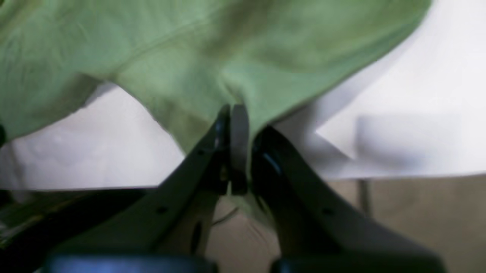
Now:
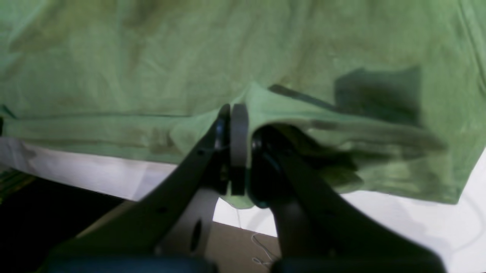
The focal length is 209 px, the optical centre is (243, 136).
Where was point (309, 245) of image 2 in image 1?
on the gripper
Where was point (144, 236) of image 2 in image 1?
on the gripper
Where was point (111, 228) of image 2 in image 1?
on the gripper
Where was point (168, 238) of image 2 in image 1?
on the gripper
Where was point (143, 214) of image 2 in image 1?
on the gripper
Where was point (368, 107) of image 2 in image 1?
out of view
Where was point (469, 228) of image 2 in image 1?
out of view
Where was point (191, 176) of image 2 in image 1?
on the gripper
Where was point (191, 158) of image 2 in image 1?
on the gripper
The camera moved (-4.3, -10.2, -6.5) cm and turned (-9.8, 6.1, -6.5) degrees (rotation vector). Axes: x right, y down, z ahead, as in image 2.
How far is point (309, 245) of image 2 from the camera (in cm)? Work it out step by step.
Match in image 1: it moves with the camera, so can't triangulate
Depth by eye ~ 5.9 cm
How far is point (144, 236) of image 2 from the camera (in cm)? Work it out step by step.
Match in image 1: it moves with the camera, so can't triangulate
Depth by eye ~ 4.8 cm
